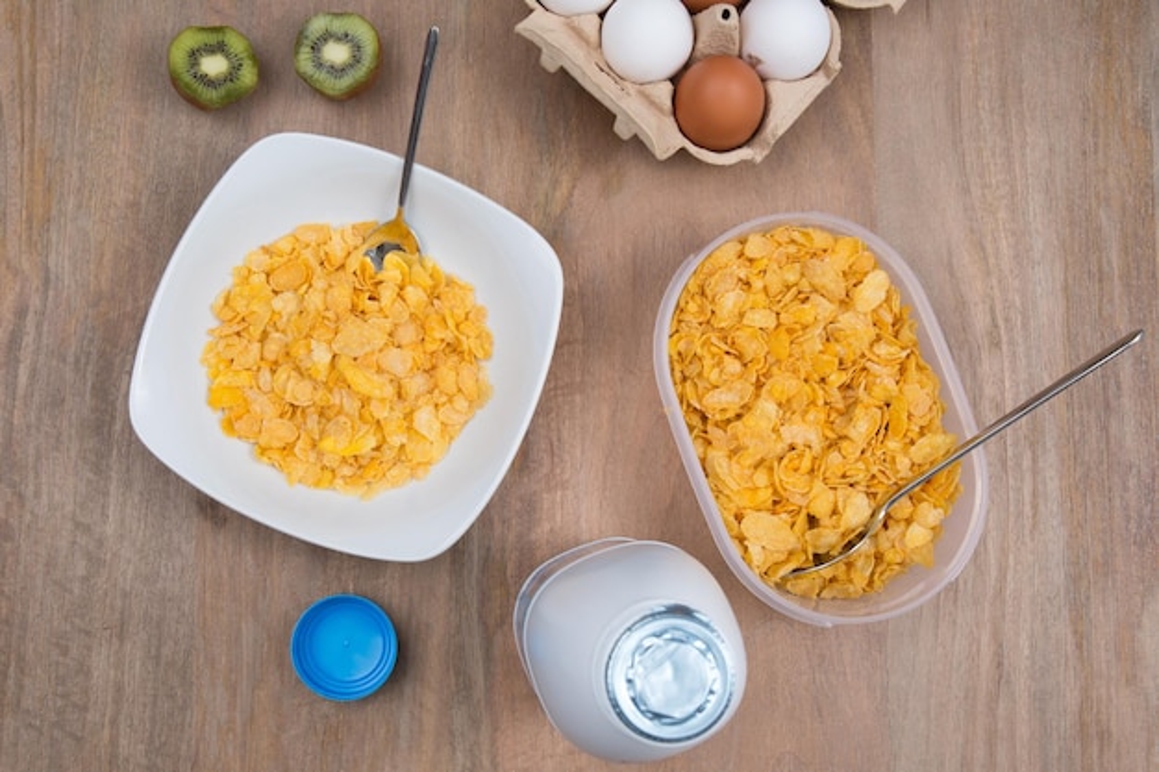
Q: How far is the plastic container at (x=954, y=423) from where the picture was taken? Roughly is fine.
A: 31 inches
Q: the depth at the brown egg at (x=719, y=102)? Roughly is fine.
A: 30 inches
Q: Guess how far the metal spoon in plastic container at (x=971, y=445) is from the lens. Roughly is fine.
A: 29 inches
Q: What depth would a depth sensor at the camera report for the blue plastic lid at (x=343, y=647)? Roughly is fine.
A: 31 inches
